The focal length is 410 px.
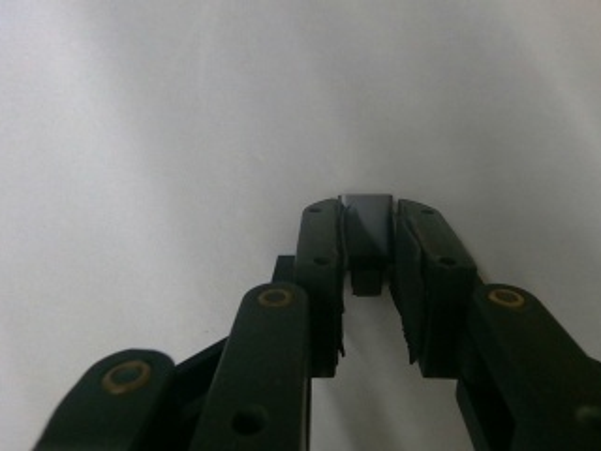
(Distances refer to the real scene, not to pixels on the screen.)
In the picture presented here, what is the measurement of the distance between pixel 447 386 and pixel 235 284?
2.50 inches

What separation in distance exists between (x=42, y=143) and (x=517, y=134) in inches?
5.36

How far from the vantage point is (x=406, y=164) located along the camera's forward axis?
0.113 metres

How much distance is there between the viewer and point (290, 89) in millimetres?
118

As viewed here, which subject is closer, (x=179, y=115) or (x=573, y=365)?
(x=573, y=365)

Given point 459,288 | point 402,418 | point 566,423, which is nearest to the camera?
point 566,423

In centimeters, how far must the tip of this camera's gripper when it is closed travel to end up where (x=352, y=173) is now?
2.2

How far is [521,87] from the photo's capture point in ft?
0.367

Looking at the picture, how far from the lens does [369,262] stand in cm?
9.3

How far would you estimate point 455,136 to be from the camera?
112 millimetres

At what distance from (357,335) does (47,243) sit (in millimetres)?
90

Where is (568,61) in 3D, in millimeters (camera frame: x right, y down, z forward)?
(78, -48, 111)

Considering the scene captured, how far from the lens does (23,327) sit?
0.388 ft

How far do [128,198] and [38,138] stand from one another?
3.3cm

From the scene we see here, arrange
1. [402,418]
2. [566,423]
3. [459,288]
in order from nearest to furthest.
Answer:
[566,423] → [459,288] → [402,418]

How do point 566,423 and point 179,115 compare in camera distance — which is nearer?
point 566,423

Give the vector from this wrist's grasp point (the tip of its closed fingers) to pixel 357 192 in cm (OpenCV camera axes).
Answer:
(-0.3, -1.6, 0.1)

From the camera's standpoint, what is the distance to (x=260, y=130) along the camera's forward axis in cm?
11.8

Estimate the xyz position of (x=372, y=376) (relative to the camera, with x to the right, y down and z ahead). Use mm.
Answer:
(20, 41, 108)

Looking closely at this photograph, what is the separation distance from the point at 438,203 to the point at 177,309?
0.255 feet

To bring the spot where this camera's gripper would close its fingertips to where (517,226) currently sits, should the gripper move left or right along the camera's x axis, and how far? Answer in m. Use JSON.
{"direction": "right", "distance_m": 0.041}

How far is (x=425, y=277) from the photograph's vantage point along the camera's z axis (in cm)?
7.5

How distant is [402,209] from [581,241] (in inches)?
2.20

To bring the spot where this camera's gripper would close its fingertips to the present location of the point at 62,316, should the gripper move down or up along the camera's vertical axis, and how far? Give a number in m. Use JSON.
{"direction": "down", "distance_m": 0.019}

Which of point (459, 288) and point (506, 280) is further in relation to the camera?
point (506, 280)

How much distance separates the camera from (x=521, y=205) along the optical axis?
0.108m

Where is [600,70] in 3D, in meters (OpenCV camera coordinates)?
(0.087, -0.045, 0.110)
